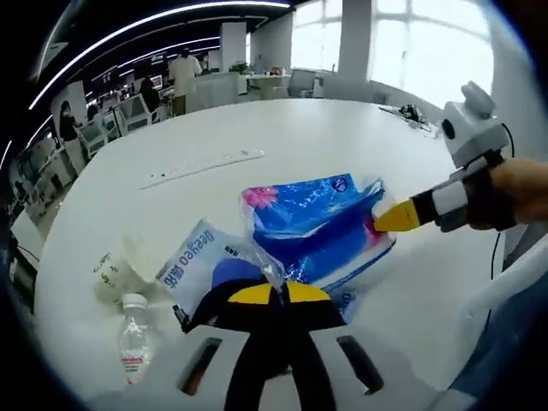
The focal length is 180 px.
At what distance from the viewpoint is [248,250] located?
215mm

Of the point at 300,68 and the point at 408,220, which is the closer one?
the point at 408,220

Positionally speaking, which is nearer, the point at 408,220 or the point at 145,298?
the point at 408,220

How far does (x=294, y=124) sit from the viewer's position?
565 millimetres

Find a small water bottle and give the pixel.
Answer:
(133,341)

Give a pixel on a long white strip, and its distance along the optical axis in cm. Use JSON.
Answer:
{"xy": [201, 164], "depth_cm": 37.3}

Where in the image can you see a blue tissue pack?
(312, 219)

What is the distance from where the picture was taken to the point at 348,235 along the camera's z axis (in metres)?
0.148

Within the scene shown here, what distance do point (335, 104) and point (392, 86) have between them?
1.709m

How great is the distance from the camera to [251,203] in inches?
6.34

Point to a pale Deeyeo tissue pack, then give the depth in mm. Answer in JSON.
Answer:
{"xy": [199, 261], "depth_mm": 192}

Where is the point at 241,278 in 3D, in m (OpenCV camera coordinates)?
(-0.042, 0.082, 0.183)

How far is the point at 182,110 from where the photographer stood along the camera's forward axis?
2.043 m

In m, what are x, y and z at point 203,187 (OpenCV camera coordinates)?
(-0.141, -0.029, 0.314)

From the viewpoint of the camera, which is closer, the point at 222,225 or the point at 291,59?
the point at 222,225

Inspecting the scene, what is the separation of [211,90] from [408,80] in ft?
7.397

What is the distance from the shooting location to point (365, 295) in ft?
0.580

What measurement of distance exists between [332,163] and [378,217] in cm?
25.4

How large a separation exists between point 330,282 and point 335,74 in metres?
3.358

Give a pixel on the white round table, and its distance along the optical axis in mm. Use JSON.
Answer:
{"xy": [342, 145], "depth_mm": 457}

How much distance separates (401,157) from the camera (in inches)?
17.47

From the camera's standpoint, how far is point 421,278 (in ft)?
0.597

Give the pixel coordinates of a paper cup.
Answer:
(116, 270)
